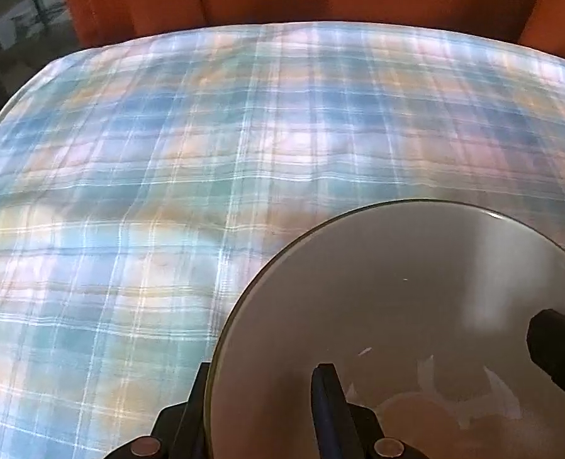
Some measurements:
the depth at the spot at pixel x=397, y=291? (in centimeters) Answer: approx. 12.3 centimetres
Can you tell if the spot at pixel x=146, y=80 is closer to the camera than the spot at pixel x=300, y=145? Return a boolean. Answer: false
Tell me if the spot at pixel x=26, y=324 is farther away than the spot at pixel x=355, y=392. Return a boolean. Answer: true
Estimate the distance between the camera and the spot at pixel x=275, y=90. (in centimeters) Answer: approx. 34.5 centimetres
Looking at this photo, what's the depth of the spot at pixel x=250, y=360? (in centimeters) Answer: approx. 9.7 centimetres
how far away is the spot at pixel x=146, y=80 from the spot at pixel x=397, y=291
(in centimeters) Answer: approx. 35.6 centimetres
